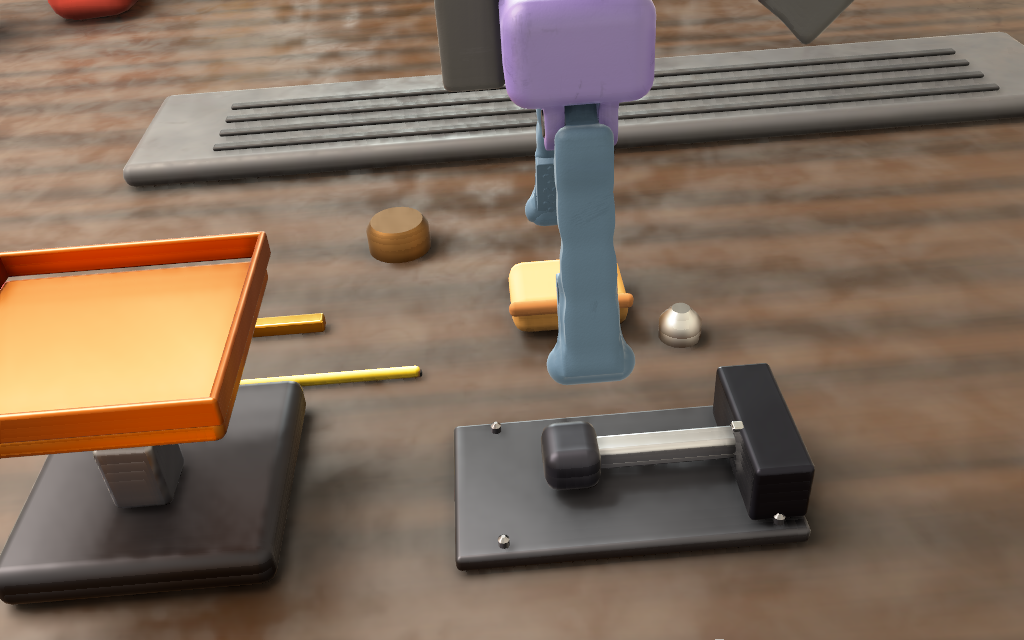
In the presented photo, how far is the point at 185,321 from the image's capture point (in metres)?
0.457

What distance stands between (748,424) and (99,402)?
311mm

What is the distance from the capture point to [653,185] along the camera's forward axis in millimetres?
786

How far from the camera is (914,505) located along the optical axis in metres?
0.492

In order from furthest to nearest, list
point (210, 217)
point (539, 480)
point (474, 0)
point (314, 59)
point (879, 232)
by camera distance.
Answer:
point (314, 59), point (210, 217), point (879, 232), point (539, 480), point (474, 0)

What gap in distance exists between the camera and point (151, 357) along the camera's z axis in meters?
0.435

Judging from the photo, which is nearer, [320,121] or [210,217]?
[210,217]

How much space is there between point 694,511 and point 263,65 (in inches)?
31.17

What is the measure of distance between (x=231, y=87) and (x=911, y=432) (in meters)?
0.783

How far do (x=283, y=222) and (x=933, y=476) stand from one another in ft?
1.705

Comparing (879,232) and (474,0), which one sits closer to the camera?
(474,0)

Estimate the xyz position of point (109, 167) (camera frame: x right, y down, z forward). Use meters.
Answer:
(-0.375, -0.142, 0.872)

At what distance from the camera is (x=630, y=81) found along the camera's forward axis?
294mm

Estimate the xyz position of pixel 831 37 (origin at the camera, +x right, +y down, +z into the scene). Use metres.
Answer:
(0.353, -0.312, 1.034)

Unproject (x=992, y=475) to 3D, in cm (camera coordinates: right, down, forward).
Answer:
(25.9, 8.4, 50.5)

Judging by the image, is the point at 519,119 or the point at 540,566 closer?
the point at 540,566

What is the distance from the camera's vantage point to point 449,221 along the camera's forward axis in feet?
2.482

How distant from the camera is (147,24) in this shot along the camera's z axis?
3.948 ft

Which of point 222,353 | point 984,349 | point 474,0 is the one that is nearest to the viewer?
point 474,0

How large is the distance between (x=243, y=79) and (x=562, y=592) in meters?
0.767

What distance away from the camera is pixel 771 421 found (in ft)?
1.583

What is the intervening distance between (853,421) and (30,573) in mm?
448

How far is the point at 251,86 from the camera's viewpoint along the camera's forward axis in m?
1.013
